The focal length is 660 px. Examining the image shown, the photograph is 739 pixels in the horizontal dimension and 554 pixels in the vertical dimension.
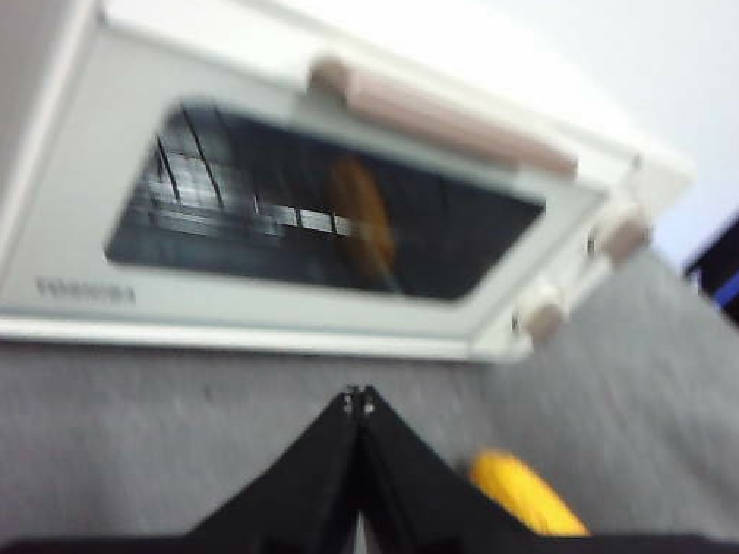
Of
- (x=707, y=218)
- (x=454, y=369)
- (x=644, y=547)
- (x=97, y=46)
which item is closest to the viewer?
(x=644, y=547)

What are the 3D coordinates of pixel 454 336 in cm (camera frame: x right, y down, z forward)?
(5.6, 3.9, 43.7)

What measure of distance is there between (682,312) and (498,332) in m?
0.530

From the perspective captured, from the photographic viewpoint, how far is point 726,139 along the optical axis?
125.0cm

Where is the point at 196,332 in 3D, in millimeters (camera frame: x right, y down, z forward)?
(-86, 28, 329)

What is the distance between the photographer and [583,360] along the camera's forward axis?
616mm

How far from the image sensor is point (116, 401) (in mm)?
316

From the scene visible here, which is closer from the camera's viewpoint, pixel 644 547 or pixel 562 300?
pixel 644 547

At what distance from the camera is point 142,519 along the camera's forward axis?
11.00 inches

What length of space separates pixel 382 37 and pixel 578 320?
0.501m

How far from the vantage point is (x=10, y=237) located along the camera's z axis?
250 millimetres

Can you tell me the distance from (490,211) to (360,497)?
0.827ft

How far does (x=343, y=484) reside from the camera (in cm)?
9.9

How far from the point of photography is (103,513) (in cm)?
27.2

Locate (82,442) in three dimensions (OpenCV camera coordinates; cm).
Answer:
(-12.6, 7.3, 29.1)

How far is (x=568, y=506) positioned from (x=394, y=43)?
0.331 m

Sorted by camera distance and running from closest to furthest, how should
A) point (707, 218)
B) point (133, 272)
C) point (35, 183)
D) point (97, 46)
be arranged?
point (97, 46), point (35, 183), point (133, 272), point (707, 218)

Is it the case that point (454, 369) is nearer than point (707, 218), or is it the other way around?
point (454, 369)

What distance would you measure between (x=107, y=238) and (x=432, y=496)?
0.218m

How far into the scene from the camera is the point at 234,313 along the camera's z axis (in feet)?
1.091

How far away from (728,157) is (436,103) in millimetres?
1238

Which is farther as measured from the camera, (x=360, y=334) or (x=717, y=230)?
(x=717, y=230)

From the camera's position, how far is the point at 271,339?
0.357 metres
